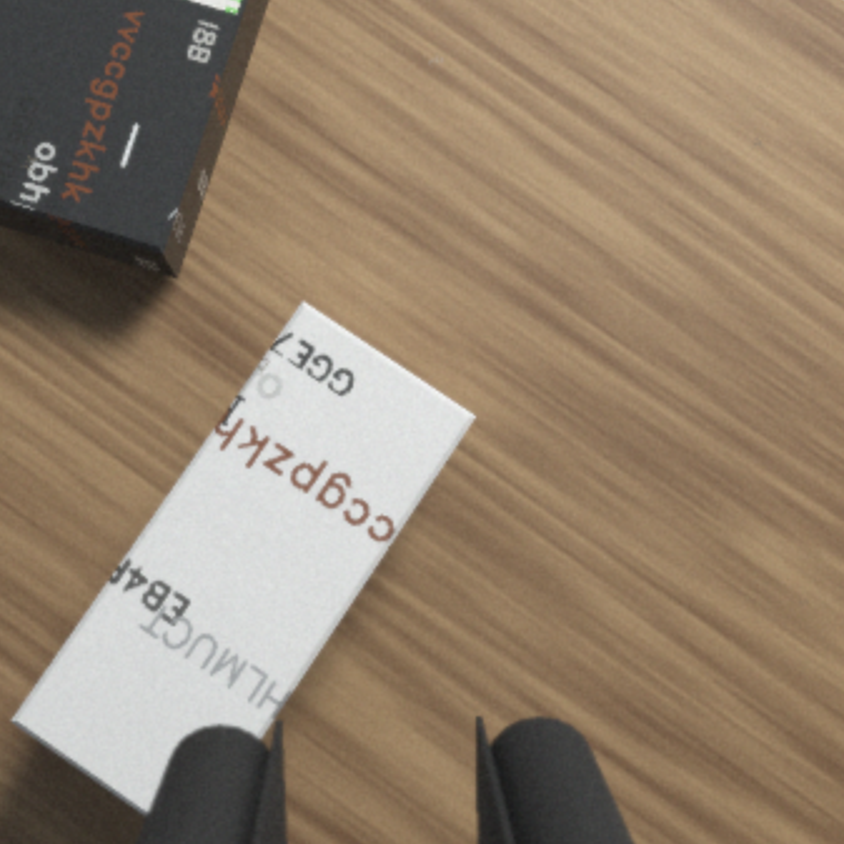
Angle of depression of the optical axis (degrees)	82
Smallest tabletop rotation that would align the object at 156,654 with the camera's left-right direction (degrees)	56
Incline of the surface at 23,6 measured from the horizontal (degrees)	0
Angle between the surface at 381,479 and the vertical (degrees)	90
